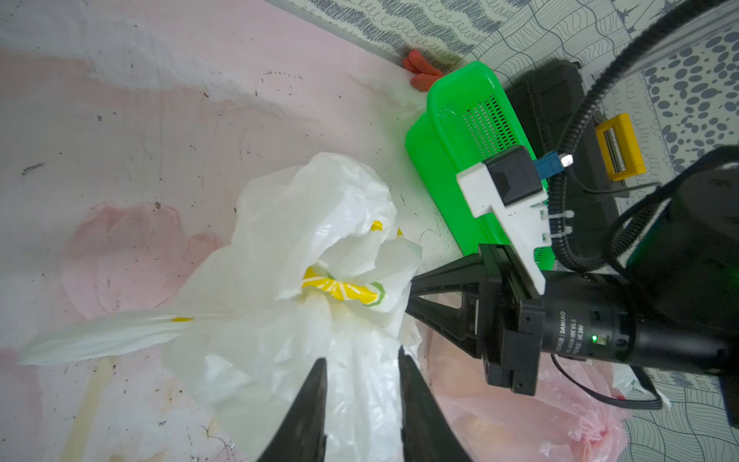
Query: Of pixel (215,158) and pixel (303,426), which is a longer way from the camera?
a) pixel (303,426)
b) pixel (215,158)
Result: b
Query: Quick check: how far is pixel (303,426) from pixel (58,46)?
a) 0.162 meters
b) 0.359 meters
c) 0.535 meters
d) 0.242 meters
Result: b
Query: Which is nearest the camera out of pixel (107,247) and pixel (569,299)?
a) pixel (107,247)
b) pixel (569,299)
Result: b
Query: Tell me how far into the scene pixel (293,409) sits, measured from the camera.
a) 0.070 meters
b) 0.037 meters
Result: a
